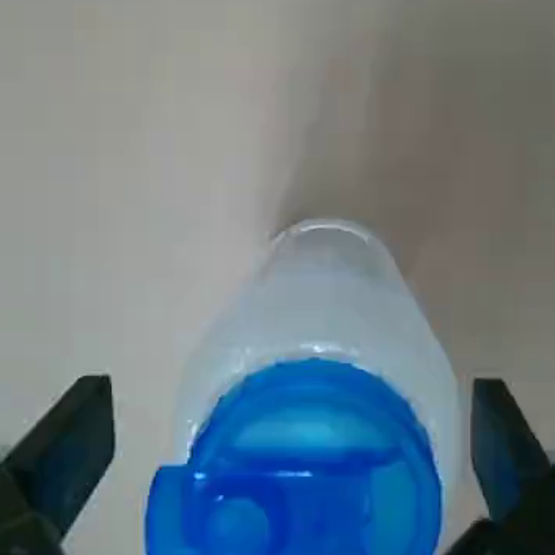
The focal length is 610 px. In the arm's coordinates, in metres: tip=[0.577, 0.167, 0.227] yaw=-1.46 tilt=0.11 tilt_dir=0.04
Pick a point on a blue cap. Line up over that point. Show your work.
Blue cap: pixel (296, 466)
Going straight down, the gripper lands at: (295, 387)
Gap right in the picture ≈ 0.002 m
Gap up in the picture ≈ -0.010 m
Picture right, in the arm's axes = (cos(yaw), sin(yaw)) = (cos(-1.46), sin(-1.46)) = (0.111, -0.994)
Picture up, in the arm's axes = (-sin(yaw), cos(yaw)) = (0.994, 0.111)
Move = gap right × picture right + gap up × picture up = 0.002 × (0.111, -0.994) + (-0.010) × (0.994, 0.111) = (-0.010, -0.003) m
Goal = tip + move = (0.577, 0.167) + (-0.010, -0.003) = (0.567, 0.164) m
Distance to move = √((-0.010)² + (-0.003)²) = 0.010 m
Lined up to begin with (within 0.02 m)? 0.010 < 0.02, so yes
